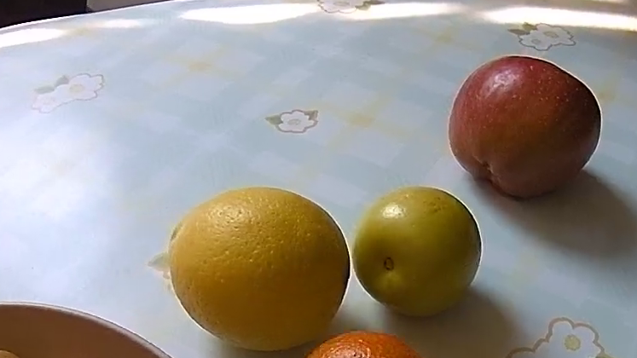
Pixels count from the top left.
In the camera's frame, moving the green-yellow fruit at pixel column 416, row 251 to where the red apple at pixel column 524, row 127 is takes 50mm to the right, 52mm up and 42mm forward.
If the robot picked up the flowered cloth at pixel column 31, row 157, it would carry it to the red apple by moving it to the right in the frame.
